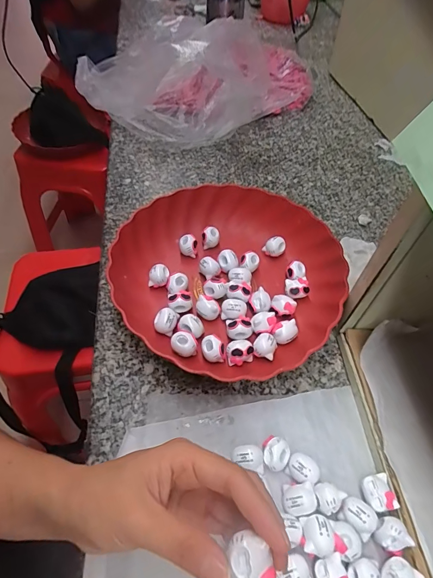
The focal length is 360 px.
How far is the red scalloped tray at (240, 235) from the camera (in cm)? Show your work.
Edges: (106, 277), (348, 277)
Real size ≈ 26.8 cm
Size in the image = 348 - 106 = 242 px
Depth = focal length · real size / size in the image = 360 · 26.8 / 242 = 39.9 cm
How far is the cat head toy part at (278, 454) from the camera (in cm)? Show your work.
Edges: (276, 436), (276, 472)
Real size ≈ 2.9 cm
Size in the image = 472 - 436 = 36 px
Depth = focal length · real size / size in the image = 360 · 2.9 / 36 = 29.0 cm
